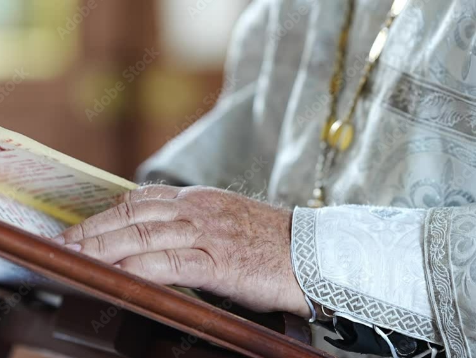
I'd like the distance from the camera to the open book.
Answer:
Roughly 88.8 centimeters.
